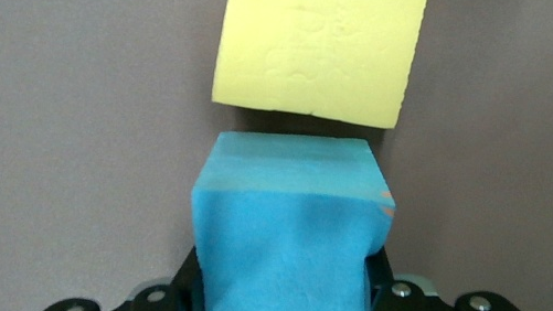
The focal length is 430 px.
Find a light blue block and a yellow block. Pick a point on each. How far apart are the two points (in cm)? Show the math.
Light blue block: at (288, 254), depth: about 12.8 cm
Yellow block: at (321, 19), depth: about 13.3 cm
Difference across the image: about 7.2 cm
Depth difference = 13.3 - 12.8 = 0.5 cm
Total distance = sqrt(difference across the image^2 + depth difference^2) = sqrt(7.2^2 + 0.5^2) = 7.2 cm
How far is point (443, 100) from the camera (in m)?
0.213
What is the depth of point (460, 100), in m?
0.215
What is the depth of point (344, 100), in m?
0.141
